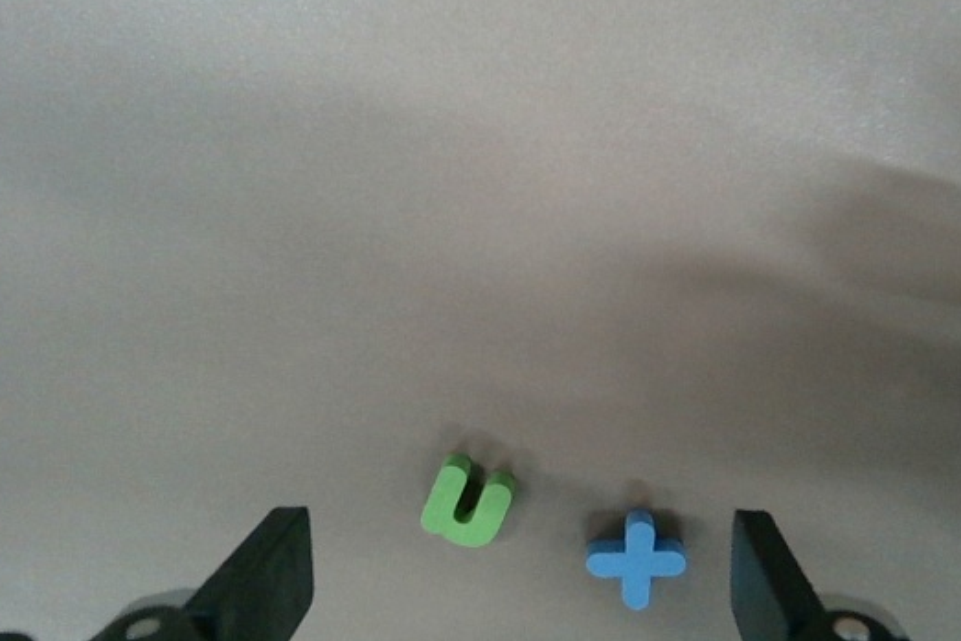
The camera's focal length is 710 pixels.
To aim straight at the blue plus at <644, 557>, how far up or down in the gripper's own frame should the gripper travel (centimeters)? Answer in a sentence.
It's 2.5 centimetres down.
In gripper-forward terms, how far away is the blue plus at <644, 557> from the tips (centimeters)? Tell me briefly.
4.8 centimetres.
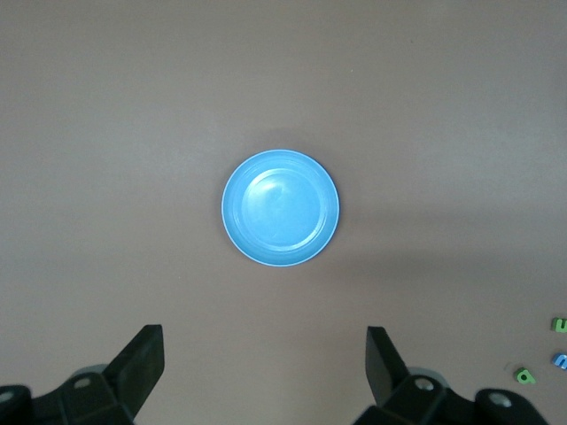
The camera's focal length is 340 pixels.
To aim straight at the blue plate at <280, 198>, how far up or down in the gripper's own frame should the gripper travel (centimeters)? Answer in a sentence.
It's 5.4 centimetres up.
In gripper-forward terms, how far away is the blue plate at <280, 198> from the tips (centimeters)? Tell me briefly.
44.4 centimetres.
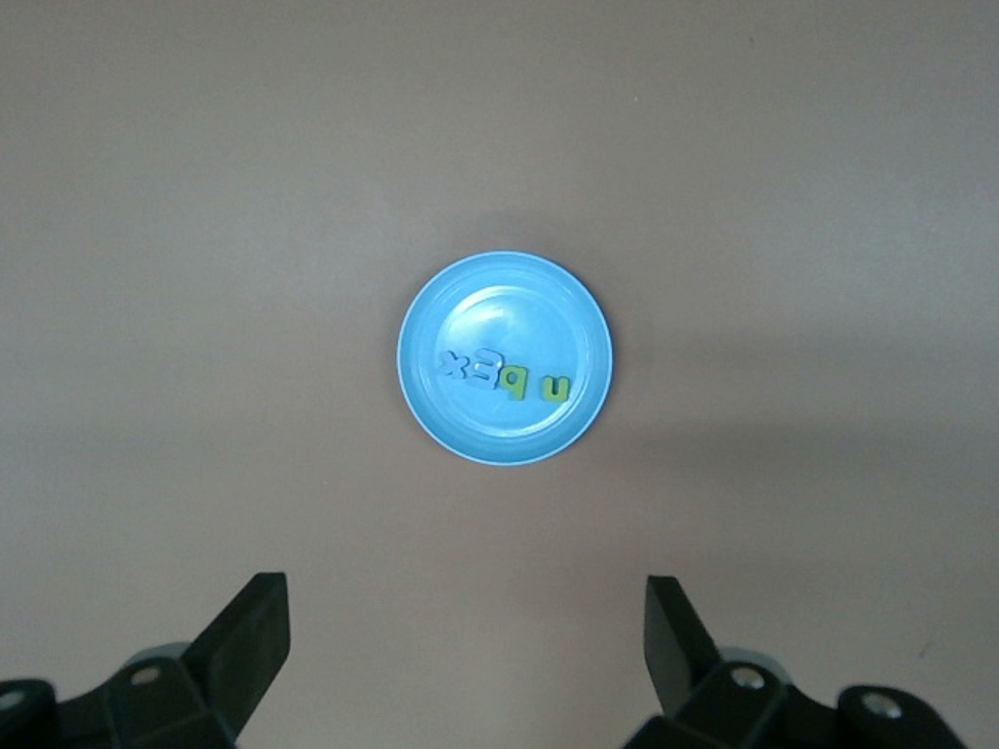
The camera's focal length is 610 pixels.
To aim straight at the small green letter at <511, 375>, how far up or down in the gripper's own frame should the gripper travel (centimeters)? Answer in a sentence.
It's 3.1 centimetres up.
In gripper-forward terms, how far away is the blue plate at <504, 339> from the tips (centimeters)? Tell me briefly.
42.2 centimetres.
